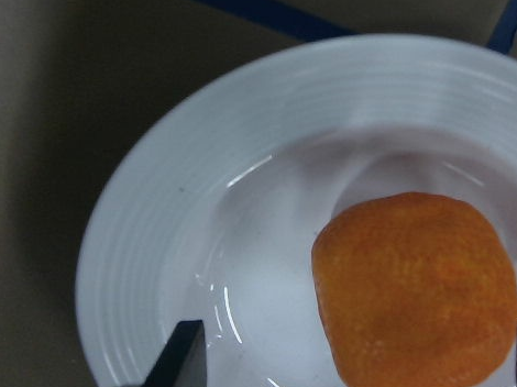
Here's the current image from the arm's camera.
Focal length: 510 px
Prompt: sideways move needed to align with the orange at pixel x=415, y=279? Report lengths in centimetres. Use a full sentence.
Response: I need to move sideways to line up with the orange at pixel x=415, y=279, and the move is 1.4 centimetres to the right.

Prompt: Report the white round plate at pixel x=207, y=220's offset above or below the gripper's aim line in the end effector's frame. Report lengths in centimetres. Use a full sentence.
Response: The up/down offset of the white round plate at pixel x=207, y=220 from the tool axis, in the tool frame, is 3.0 centimetres up.

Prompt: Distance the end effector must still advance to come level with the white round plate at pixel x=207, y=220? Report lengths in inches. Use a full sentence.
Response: Moving straight along its axis, the tool tip reaches the level of the white round plate at pixel x=207, y=220 after 0.9 inches.

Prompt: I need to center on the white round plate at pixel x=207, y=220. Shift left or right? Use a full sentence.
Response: To bring the tool in line with the white round plate at pixel x=207, y=220, nudge it left.

